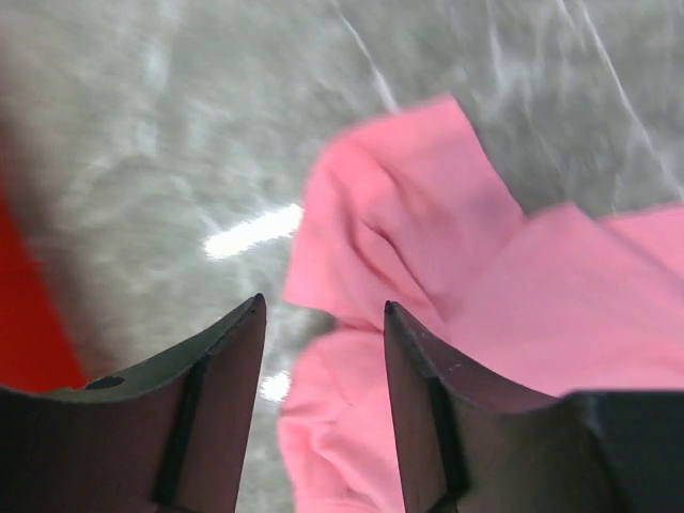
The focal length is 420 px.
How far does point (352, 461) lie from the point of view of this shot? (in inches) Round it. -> 10 in
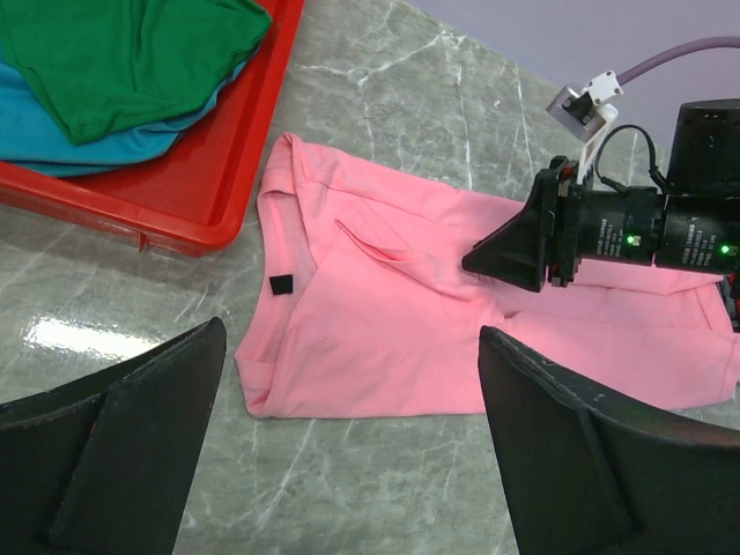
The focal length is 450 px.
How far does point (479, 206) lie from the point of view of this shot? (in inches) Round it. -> 20 in
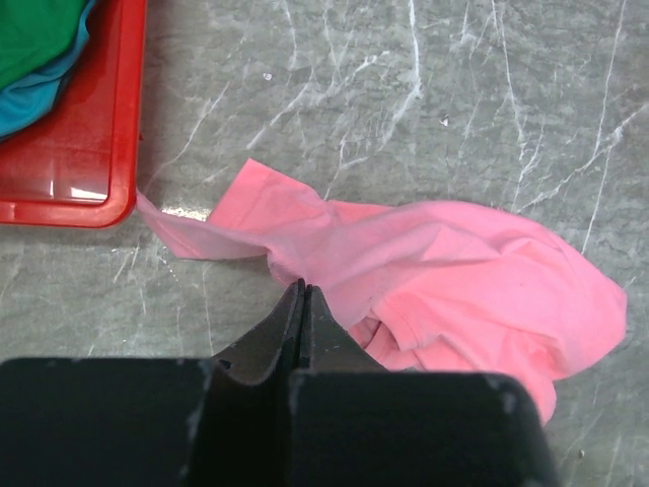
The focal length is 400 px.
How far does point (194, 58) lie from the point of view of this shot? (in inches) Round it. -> 13 in
